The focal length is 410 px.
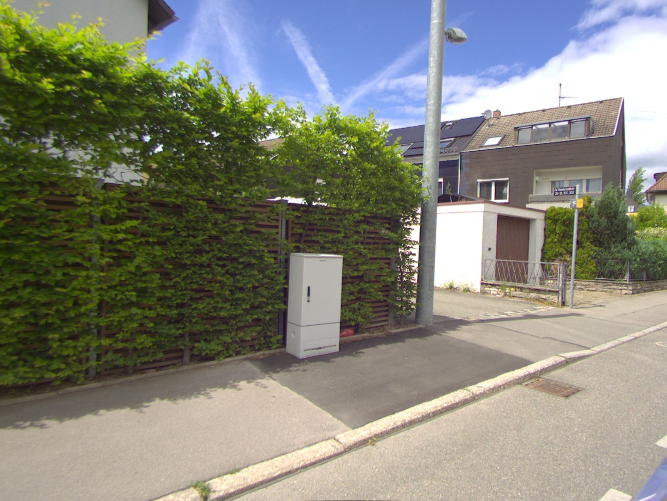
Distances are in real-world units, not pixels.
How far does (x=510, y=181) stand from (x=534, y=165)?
1.53 metres

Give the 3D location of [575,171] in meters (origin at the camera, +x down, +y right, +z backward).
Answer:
(-4.17, 13.27, -21.99)

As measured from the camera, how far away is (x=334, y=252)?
5940 mm

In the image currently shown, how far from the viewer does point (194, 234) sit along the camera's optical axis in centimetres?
447

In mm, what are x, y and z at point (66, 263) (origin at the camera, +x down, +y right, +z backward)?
(115, -2457, -3945)

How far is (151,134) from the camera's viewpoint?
169 inches

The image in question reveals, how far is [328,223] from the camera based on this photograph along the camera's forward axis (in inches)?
219

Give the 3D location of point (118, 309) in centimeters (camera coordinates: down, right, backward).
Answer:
(55, -208, -412)

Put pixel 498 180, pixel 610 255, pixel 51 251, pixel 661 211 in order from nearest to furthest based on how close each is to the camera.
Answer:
pixel 51 251 < pixel 610 255 < pixel 498 180 < pixel 661 211

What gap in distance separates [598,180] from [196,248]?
23782 millimetres

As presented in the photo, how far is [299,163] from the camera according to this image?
17.9 ft

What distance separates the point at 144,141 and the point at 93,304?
65.2 inches

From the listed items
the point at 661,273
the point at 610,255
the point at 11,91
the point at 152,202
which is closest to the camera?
the point at 11,91

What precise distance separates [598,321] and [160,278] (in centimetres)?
826

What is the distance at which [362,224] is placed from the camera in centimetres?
588

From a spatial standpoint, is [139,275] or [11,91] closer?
[11,91]

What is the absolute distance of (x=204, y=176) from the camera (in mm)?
4884

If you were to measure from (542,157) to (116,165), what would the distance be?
75.9 feet

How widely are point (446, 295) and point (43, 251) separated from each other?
9.56 m

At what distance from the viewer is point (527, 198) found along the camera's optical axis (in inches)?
923

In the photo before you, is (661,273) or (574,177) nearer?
(661,273)

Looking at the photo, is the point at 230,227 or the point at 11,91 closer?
the point at 11,91

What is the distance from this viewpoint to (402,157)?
20.6 feet
